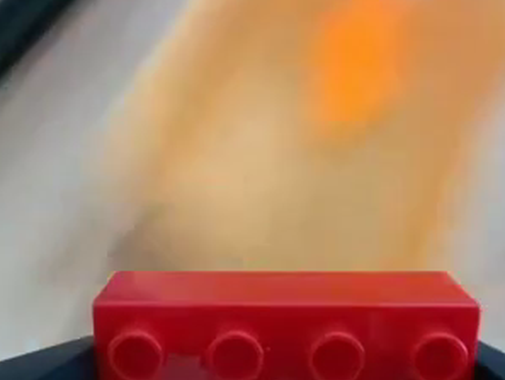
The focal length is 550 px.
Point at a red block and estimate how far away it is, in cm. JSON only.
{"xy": [274, 368], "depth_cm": 9.2}
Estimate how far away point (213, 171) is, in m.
0.28
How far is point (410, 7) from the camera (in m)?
0.34
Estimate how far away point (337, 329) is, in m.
0.09
